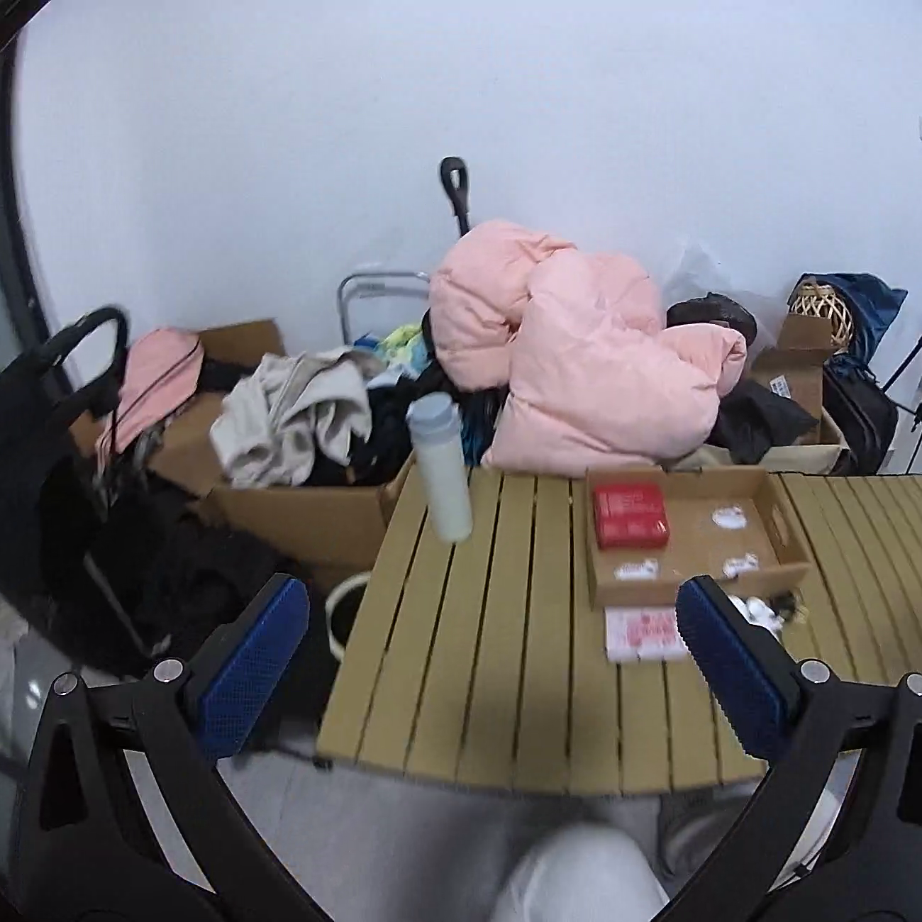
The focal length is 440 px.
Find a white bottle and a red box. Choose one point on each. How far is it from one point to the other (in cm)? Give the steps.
White bottle: at (442, 476), depth ≈ 57.6 cm
Red box: at (630, 515), depth ≈ 61.5 cm
Gap across the image ≈ 27.6 cm
Depth gap = 61.5 − 57.6 = 3.9 cm
Distance = √(gap across the image² + depth gap²) = √(27.6² + 3.9²) = 27.9 cm
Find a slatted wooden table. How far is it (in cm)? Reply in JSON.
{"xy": [493, 637], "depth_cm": 52.3}
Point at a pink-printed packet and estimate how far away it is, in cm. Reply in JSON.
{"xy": [642, 635], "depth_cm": 48.5}
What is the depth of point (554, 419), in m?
0.68
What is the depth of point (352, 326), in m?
1.18
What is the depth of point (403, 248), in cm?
104.2
